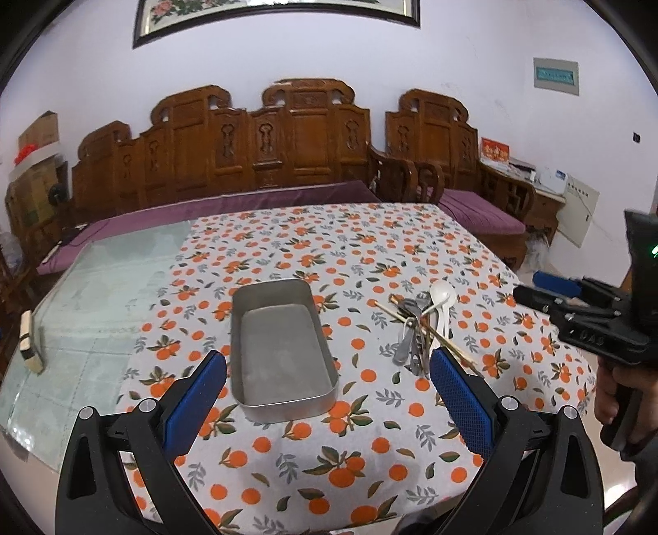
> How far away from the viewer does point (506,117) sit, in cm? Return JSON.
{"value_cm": 125.6}
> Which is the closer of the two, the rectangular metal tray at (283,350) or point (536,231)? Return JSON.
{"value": "rectangular metal tray at (283,350)"}
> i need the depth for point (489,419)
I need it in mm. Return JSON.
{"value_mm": 62}
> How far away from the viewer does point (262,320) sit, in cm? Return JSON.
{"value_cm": 39.9}
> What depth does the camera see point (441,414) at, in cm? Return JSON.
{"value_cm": 27.0}
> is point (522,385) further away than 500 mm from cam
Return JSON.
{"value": false}
